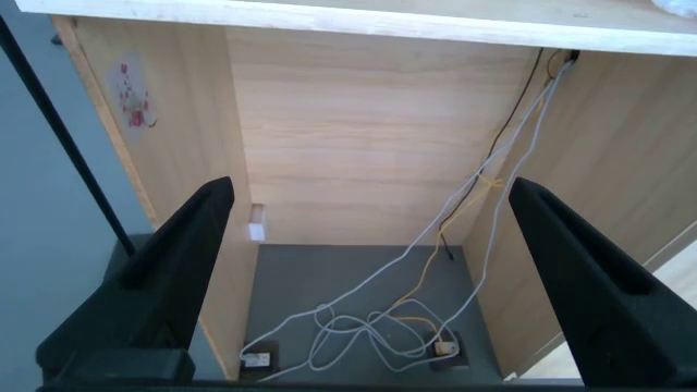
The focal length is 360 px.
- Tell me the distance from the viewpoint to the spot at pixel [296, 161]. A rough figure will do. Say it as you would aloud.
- Nine hundred ninety-three millimetres.
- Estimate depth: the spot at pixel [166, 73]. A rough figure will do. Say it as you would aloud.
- Four hundred seventy-two millimetres.
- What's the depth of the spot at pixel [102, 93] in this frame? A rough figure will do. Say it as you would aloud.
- Three hundred forty-one millimetres.
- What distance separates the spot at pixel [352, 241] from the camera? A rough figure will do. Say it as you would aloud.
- One thousand two hundred fifty-three millimetres.
